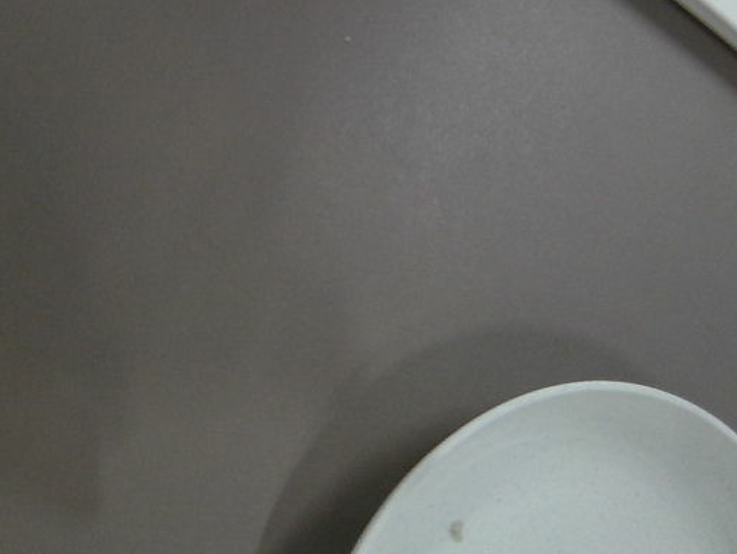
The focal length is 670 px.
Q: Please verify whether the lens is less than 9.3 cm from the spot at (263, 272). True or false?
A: false
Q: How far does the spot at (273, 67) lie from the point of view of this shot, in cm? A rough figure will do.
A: 21 cm
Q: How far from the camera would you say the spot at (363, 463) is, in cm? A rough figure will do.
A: 21 cm
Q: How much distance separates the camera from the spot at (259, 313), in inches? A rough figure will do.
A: 8 in
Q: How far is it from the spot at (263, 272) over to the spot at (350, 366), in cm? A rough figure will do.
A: 4 cm
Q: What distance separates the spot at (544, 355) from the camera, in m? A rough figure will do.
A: 0.24 m
